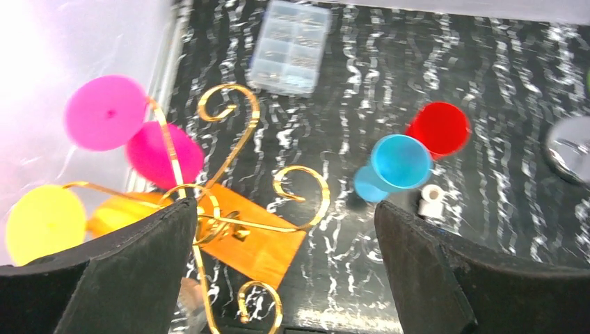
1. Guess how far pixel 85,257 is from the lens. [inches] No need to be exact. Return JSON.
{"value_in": 3}
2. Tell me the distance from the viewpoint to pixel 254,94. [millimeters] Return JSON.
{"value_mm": 645}
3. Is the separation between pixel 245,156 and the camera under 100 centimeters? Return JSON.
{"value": true}
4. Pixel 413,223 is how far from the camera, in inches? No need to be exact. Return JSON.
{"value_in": 4}
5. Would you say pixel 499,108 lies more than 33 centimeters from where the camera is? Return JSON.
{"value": true}
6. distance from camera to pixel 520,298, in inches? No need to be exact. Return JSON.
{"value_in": 2}
